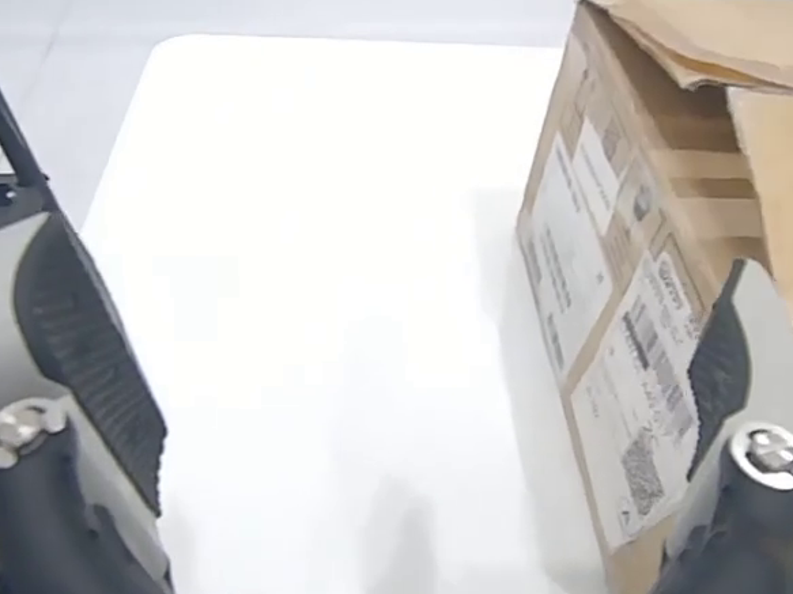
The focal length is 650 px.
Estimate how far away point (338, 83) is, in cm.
50.6
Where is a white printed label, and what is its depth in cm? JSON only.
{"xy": [637, 419], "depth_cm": 25.2}
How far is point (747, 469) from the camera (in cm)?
7.9
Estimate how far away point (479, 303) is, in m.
0.385
